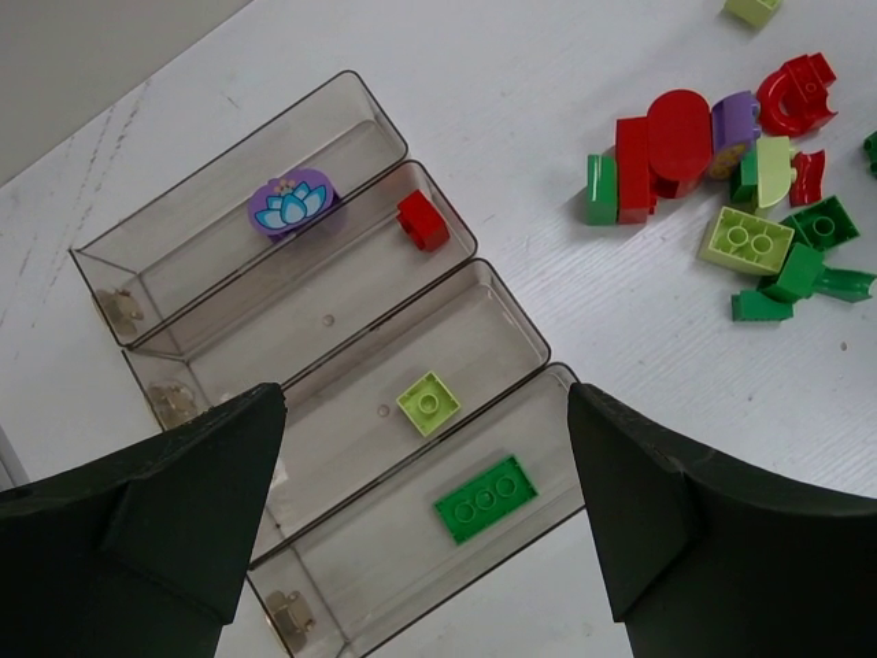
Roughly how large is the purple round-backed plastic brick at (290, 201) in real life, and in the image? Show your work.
Actual size ≈ 6.2 cm
Edge pixels: (251, 221), (330, 182)
Apparent size = √((330 − 251)² + (221 − 182)²) = 88 px
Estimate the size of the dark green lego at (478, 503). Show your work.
Actual size ≈ 6.2 cm
Edge pixels: (446, 524), (525, 475)
Apparent size = √((525 − 446)² + (524 − 475)²) = 93 px
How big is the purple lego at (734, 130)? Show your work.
Actual size ≈ 5.0 cm
Edge pixels: (732, 171), (737, 93)
Apparent size = √((737 − 732)² + (171 − 93)²) = 78 px
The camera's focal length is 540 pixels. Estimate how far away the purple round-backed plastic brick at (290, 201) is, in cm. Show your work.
Depth = focal length × actual size ÷ apparent size = 540 × 6.2 ÷ 88 = 38.0 cm
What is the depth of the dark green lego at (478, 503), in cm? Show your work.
Depth = focal length × actual size ÷ apparent size = 540 × 6.2 ÷ 93 = 36.0 cm
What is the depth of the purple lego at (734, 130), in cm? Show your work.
Depth = focal length × actual size ÷ apparent size = 540 × 5.0 ÷ 78 = 34.6 cm
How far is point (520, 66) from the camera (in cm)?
40.5
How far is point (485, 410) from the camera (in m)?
0.371
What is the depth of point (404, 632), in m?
0.358
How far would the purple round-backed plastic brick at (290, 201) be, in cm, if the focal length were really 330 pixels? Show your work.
Depth = focal length × actual size ÷ apparent size = 330 × 6.2 ÷ 88 = 23.2 cm
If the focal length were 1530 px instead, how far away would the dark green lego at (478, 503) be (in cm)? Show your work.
Depth = focal length × actual size ÷ apparent size = 1530 × 6.2 ÷ 93 = 102.0 cm
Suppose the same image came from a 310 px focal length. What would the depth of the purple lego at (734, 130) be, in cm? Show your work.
Depth = focal length × actual size ÷ apparent size = 310 × 5.0 ÷ 78 = 19.9 cm
